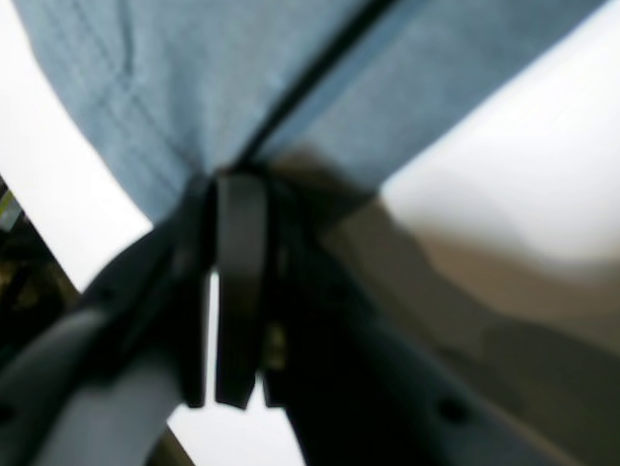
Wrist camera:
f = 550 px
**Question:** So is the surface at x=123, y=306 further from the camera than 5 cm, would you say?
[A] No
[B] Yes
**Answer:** B

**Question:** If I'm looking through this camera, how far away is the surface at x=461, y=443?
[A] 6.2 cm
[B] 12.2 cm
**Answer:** A

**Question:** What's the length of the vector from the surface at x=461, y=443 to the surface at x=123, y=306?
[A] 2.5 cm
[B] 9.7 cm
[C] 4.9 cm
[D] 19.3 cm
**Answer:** C

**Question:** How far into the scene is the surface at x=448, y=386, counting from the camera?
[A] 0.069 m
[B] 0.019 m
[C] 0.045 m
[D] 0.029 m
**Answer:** A

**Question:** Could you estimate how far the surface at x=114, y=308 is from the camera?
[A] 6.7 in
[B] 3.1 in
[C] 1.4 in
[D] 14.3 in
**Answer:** B

